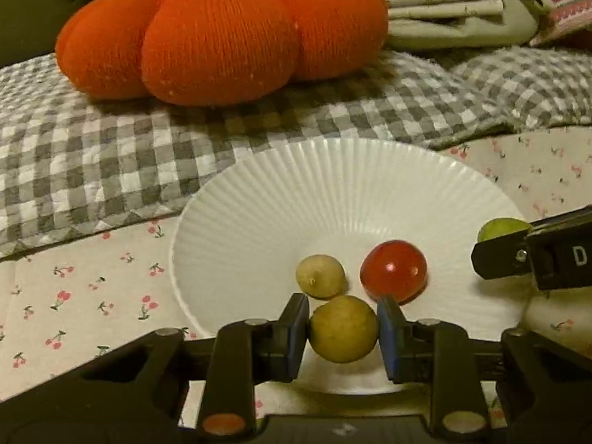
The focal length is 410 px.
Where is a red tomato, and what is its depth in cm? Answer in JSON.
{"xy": [396, 266], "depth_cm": 21.7}
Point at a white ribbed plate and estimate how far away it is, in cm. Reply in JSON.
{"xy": [286, 204], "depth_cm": 27.9}
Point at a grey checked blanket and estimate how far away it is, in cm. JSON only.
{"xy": [42, 164], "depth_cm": 26.2}
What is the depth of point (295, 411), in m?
0.18
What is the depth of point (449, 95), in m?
0.40
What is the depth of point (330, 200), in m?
0.29
